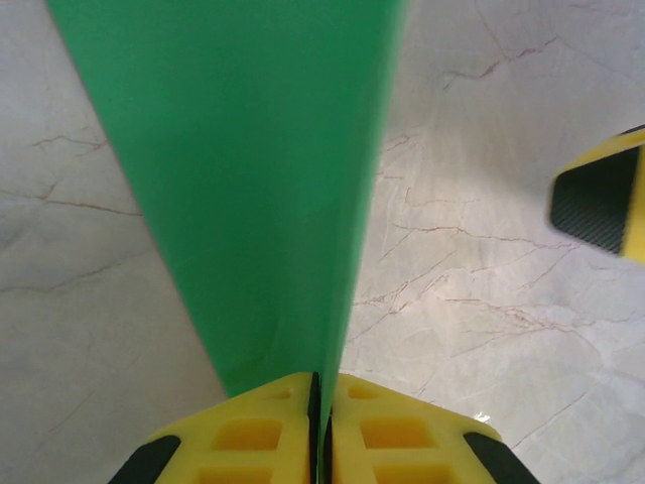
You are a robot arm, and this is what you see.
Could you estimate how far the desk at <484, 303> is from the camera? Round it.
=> approx. 14 cm
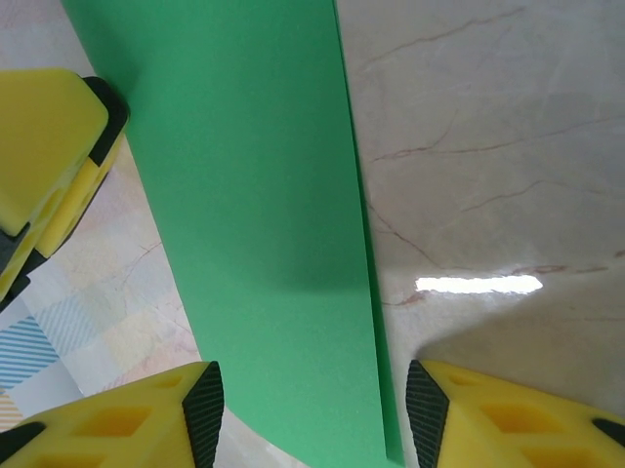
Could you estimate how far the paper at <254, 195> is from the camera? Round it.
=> approx. 10 cm
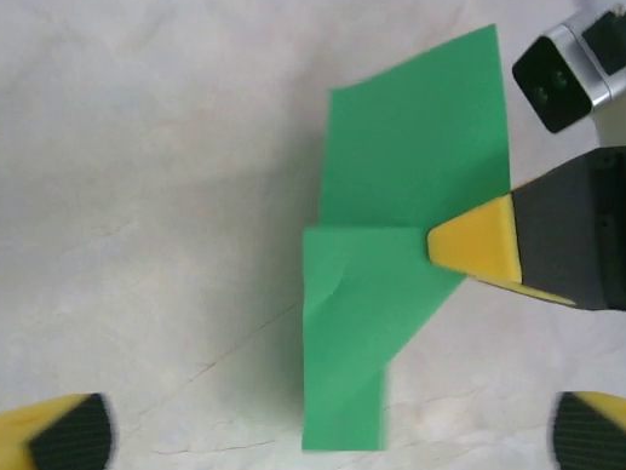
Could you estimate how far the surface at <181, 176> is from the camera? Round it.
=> approx. 25 cm
